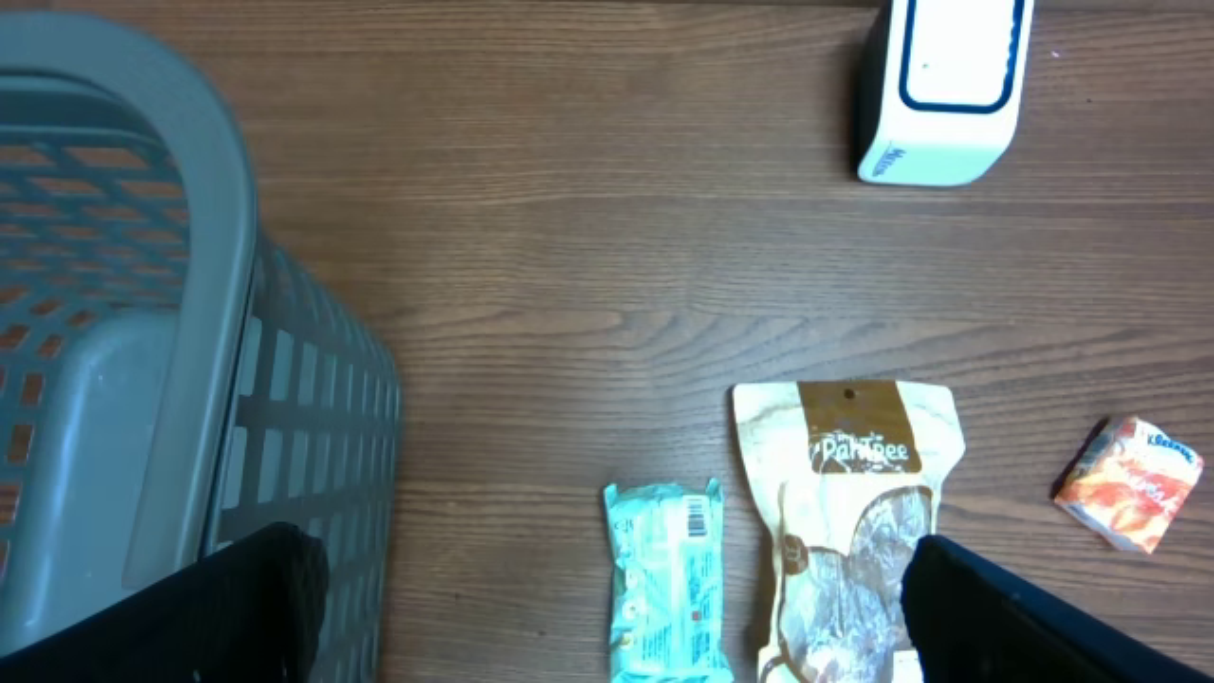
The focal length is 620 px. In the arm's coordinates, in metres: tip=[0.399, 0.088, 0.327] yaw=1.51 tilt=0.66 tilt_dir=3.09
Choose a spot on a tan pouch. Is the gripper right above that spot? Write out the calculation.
Tan pouch: pixel (854, 444)
Spot straight below the gripper: (609, 492)
Gap right in the picture ≈ 0.155 m
Gap up in the picture ≈ 0.031 m
Picture right, in the arm's axes = (cos(yaw), sin(yaw)) = (cos(1.51), sin(1.51)) = (0.061, 0.998)
Picture up, in the arm's axes = (-sin(yaw), cos(yaw)) = (-0.998, 0.061)
Move = gap right · picture right + gap up · picture up = 0.155 · (0.061, 0.998) + 0.031 · (-0.998, 0.061) = (-0.021, 0.157) m
New position = tip + move = (0.399, 0.088) + (-0.021, 0.157) = (0.378, 0.245) m
Length of the move = √((-0.021)² + 0.157²) = 0.158 m
Lined up (within 0.02 m)? 0.158 ≥ 0.02, so no
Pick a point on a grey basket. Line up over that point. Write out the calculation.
Grey basket: pixel (200, 389)
Spot straight below the gripper: (609, 492)
Gap right in the picture ≈ -0.087 m
Gap up in the picture ≈ 0.030 m
Picture right, in the arm's axes = (cos(yaw), sin(yaw)) = (cos(1.51), sin(1.51)) = (0.061, 0.998)
Picture up, in the arm's axes = (-sin(yaw), cos(yaw)) = (-0.998, 0.061)
Move = gap right · picture right + gap up · picture up = -0.087 · (0.061, 0.998) + 0.030 · (-0.998, 0.061) = (-0.035, -0.085) m
New position = tip + move = (0.399, 0.088) + (-0.035, -0.085) = (0.364, 0.003) m
Length of the move = √((-0.035)² + (-0.085)²) = 0.092 m
Lined up already (within 0.02 m)? 0.092 ≥ 0.02, so no
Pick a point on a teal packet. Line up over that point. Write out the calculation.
Teal packet: pixel (664, 518)
Spot straight below the gripper: (609, 492)
Gap right in the picture ≈ 0.036 m
Gap up in the picture ≈ -0.016 m
Picture right, in the arm's axes = (cos(yaw), sin(yaw)) = (cos(1.51), sin(1.51)) = (0.061, 0.998)
Picture up, in the arm's axes = (-sin(yaw), cos(yaw)) = (-0.998, 0.061)
Move = gap right · picture right + gap up · picture up = 0.036 · (0.061, 0.998) + (-0.016) · (-0.998, 0.061) = (0.018, 0.035) m
New position = tip + move = (0.399, 0.088) + (0.018, 0.035) = (0.417, 0.123) m
Length of the move = √(0.018² + 0.035²) = 0.039 m
Lined up already (within 0.02 m)? 0.039 ≥ 0.02, so no
